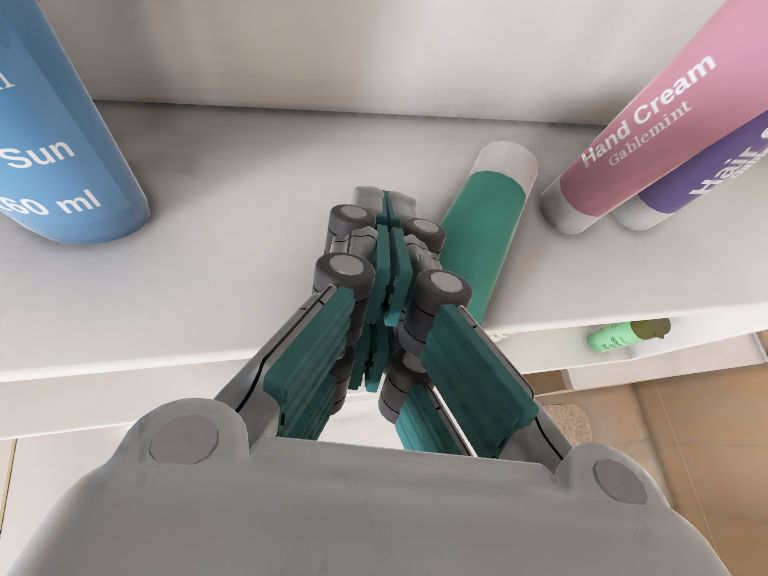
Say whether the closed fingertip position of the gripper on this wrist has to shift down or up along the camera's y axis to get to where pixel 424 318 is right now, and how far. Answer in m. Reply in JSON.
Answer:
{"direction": "down", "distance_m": 0.017}

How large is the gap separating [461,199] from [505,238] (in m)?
0.028

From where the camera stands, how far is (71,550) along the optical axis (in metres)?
0.035

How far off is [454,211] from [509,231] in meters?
0.028

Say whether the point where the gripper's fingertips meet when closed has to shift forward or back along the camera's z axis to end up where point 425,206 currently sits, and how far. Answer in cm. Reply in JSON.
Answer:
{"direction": "forward", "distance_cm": 5.6}

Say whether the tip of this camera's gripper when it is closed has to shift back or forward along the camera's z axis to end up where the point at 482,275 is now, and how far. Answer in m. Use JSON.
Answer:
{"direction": "forward", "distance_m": 0.025}

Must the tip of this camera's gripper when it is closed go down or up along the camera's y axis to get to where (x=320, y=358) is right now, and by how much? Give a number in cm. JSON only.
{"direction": "down", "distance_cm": 2.4}

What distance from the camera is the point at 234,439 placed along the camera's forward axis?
5.0 cm

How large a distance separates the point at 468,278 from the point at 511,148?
2.72 inches

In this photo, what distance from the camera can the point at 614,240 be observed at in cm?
22.3

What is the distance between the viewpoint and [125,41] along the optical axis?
0.533ft

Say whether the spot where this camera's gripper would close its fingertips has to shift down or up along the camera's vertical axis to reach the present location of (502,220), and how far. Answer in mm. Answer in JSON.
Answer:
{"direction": "up", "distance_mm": 22}

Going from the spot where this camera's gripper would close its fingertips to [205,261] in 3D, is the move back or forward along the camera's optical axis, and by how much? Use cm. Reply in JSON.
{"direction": "forward", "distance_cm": 2.1}

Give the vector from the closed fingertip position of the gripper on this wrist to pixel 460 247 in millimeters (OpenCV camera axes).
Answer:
(38, -8, 24)

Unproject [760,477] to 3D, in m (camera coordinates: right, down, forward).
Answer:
(1.289, 0.649, 1.309)

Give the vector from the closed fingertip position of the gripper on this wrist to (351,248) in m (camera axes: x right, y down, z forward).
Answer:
(-0.005, -0.001, -0.042)

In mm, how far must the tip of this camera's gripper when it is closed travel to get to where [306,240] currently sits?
50

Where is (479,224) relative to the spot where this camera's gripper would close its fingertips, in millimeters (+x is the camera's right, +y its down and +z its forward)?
(47, -19, 26)

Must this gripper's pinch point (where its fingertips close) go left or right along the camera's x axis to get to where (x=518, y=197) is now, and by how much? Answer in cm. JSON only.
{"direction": "right", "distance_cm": 6.8}

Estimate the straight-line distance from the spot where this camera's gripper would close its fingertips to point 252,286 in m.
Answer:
0.059
